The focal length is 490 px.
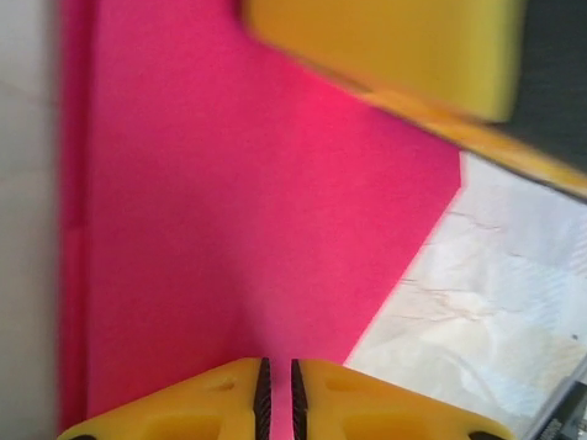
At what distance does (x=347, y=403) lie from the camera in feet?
0.24

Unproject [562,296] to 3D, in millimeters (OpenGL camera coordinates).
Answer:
(162, -46, -298)

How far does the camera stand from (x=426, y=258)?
14.7 cm

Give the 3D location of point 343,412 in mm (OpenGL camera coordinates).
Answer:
(7, -28, -71)

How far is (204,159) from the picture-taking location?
7.6 centimetres

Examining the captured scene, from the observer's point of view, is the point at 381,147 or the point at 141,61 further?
the point at 381,147

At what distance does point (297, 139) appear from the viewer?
0.293 feet

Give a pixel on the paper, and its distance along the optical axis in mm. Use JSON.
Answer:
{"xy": [234, 211], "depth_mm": 83}

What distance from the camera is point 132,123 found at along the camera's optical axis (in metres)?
0.07

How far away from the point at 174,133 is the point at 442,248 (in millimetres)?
106

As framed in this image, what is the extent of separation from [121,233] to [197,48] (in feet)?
0.10

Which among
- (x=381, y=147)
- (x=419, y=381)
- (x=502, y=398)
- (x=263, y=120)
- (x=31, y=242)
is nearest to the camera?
(x=31, y=242)

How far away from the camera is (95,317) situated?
0.231 ft

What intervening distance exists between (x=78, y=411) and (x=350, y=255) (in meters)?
0.06

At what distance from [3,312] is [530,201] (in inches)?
7.88

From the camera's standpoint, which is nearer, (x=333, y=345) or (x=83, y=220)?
(x=83, y=220)

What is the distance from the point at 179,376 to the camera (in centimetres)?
8.4

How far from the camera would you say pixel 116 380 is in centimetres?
7.5
